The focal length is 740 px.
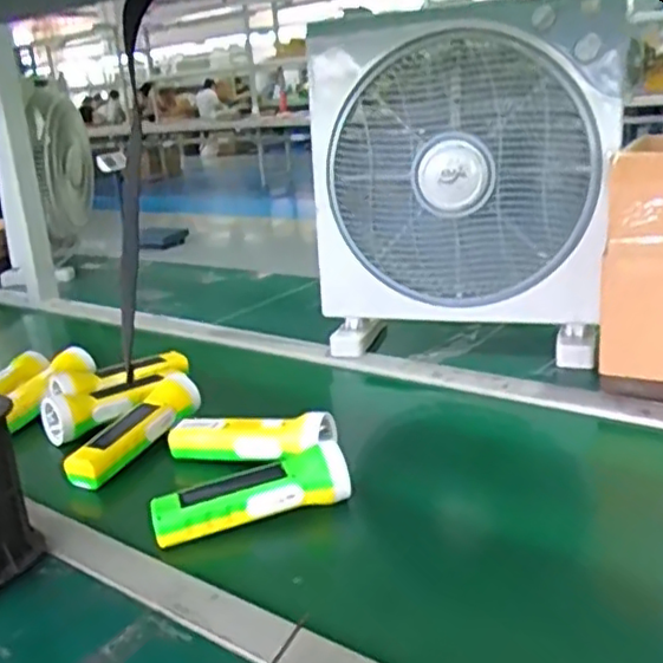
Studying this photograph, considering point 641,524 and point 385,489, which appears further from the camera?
point 385,489

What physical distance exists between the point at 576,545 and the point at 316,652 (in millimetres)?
537

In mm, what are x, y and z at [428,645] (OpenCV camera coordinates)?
(135, 438, 1053)

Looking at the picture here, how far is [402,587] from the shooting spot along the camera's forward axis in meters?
1.066

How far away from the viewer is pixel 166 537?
62.8cm

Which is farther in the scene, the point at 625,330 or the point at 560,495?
the point at 560,495

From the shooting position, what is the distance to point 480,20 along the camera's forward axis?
2.874 feet

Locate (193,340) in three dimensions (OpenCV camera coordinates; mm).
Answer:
(-206, 14, 1099)

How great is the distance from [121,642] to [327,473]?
215 mm

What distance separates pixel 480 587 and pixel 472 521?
0.317 feet

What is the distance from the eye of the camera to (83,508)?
74.5cm

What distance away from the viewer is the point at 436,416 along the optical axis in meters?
0.975

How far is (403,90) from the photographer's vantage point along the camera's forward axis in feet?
2.969

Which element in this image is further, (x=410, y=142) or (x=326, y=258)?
(x=326, y=258)

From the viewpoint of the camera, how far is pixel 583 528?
910 mm

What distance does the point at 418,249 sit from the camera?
972 mm

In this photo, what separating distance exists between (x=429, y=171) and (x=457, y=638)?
63.2 cm

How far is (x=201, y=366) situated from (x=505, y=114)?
0.564 m

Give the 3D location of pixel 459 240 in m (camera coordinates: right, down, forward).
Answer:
(0.161, -0.115, 0.938)

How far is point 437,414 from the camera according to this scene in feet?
3.198

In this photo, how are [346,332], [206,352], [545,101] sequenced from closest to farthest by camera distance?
1. [545,101]
2. [346,332]
3. [206,352]

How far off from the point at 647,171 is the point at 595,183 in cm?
14.2

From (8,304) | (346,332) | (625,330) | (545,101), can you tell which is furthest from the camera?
(8,304)
